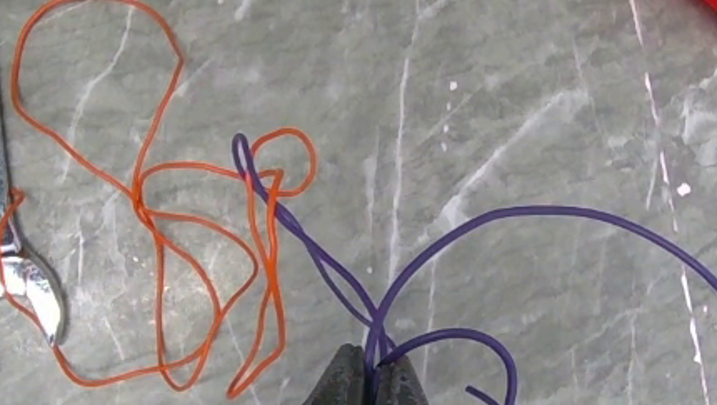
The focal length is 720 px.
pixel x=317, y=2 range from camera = 34.1 cm.
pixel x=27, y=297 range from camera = 30.3 cm.
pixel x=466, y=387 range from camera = 32.6 cm.
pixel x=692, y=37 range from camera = 36.5 cm.
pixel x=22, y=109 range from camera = 31.8 cm.
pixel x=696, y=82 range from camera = 36.2 cm.
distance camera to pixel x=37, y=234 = 31.2 cm.
